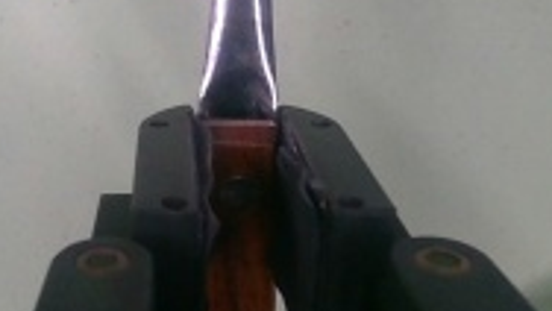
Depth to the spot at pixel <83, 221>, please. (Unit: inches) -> about 6.3 in
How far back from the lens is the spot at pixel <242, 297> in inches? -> about 3.6 in
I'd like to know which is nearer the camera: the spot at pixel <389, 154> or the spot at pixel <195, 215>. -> the spot at pixel <195, 215>
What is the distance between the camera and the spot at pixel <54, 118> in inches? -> about 6.1 in
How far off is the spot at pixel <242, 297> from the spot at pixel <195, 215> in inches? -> about 0.9 in
